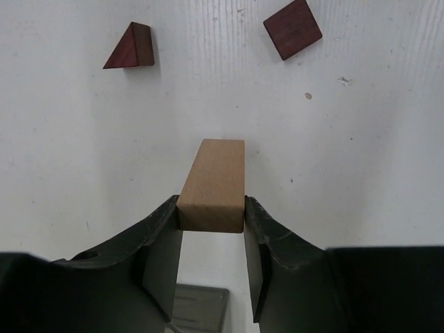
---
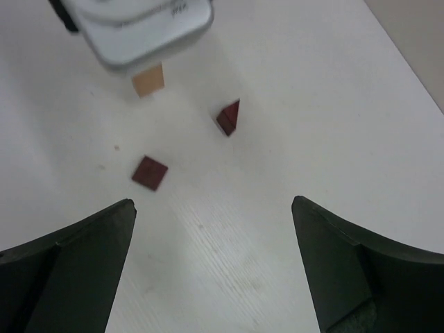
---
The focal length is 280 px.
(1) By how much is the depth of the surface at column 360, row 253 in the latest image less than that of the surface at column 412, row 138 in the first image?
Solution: 133 millimetres
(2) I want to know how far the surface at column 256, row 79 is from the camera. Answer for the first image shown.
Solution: About 215 millimetres
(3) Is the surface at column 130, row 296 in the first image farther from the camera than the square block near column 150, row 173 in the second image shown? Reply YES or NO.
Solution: NO
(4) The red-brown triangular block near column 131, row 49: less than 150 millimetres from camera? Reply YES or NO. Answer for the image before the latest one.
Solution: NO
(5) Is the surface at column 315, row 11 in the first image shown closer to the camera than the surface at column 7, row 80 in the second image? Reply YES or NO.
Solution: YES
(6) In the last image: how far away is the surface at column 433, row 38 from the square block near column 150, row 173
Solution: About 468 millimetres
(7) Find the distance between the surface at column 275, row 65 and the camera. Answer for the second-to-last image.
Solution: About 209 millimetres
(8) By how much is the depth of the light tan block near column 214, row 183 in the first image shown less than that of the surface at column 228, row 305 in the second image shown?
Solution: 161 millimetres
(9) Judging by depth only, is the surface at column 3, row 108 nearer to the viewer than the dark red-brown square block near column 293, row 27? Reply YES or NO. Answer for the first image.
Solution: NO
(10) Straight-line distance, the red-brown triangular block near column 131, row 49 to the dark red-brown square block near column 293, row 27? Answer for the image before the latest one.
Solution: About 111 millimetres
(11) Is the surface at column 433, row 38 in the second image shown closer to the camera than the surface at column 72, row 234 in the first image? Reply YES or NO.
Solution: NO
